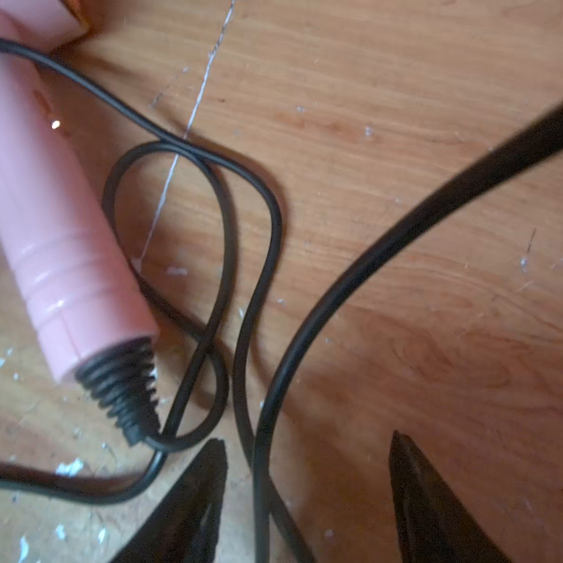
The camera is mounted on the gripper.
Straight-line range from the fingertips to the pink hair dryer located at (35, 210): 123 millimeters.
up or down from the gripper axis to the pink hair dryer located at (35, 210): Up.
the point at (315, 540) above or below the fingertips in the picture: Below.
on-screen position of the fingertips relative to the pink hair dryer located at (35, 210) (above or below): Below.
